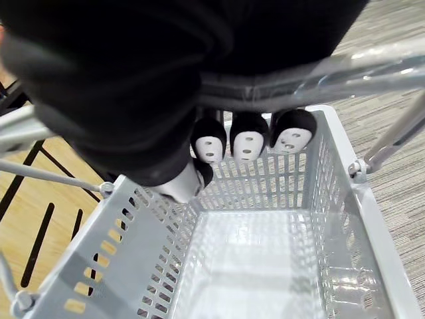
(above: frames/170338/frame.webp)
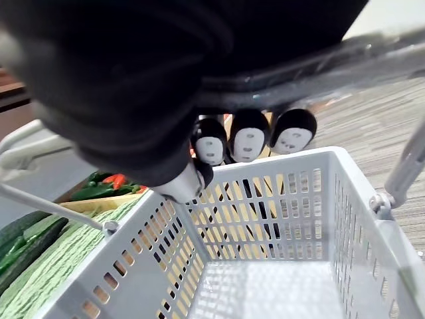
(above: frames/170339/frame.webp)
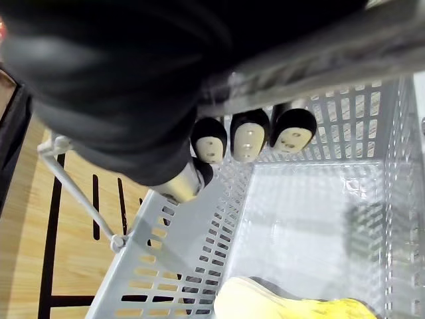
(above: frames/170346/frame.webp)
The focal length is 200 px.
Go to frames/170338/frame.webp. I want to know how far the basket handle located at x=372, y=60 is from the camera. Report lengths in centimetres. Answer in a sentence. It's 5.7cm away.
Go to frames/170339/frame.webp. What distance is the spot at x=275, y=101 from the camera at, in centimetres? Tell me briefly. 7.1cm.
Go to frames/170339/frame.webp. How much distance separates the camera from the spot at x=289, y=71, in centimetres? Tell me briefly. 6.4cm.
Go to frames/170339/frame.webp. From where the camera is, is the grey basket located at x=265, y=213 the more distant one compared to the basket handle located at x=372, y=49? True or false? True
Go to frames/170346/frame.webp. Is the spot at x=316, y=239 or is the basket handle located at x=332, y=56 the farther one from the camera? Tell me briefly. The spot at x=316, y=239, by depth.
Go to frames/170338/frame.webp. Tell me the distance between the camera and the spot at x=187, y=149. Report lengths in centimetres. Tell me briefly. 8.1cm from the camera.
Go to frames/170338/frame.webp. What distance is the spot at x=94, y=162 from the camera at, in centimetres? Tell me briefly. 6.7cm.
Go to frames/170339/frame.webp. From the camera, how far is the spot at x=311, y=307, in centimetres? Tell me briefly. Somewhere near 26.5cm.
